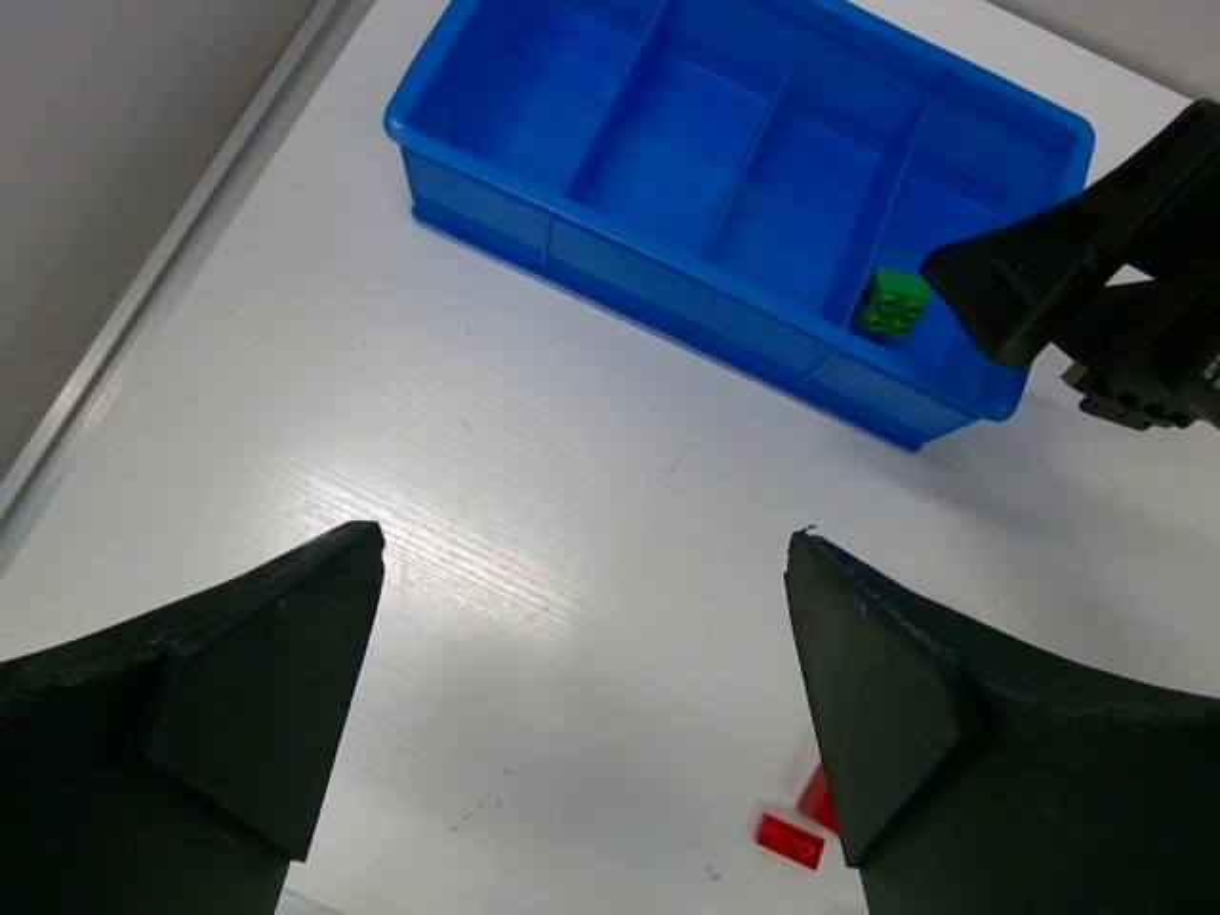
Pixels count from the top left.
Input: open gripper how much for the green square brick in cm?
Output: ~3.6 cm
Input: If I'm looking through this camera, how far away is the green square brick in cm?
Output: ~43.1 cm
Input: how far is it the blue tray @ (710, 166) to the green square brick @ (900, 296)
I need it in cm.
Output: ~14.4 cm
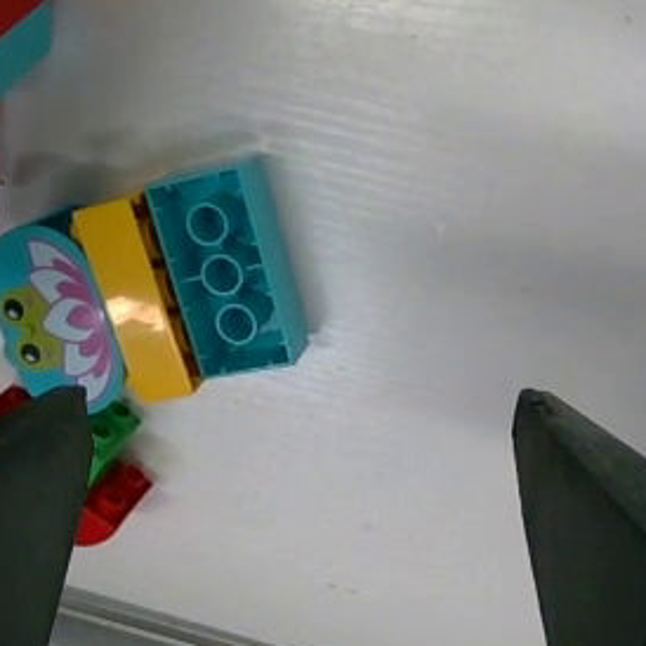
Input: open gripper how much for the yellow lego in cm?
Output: ~2.0 cm
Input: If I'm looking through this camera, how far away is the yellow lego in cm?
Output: ~27.4 cm
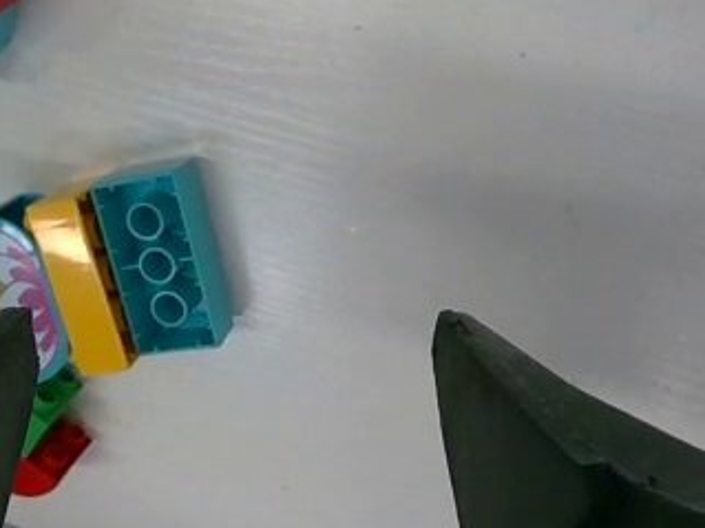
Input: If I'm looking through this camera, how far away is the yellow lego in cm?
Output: ~28.9 cm
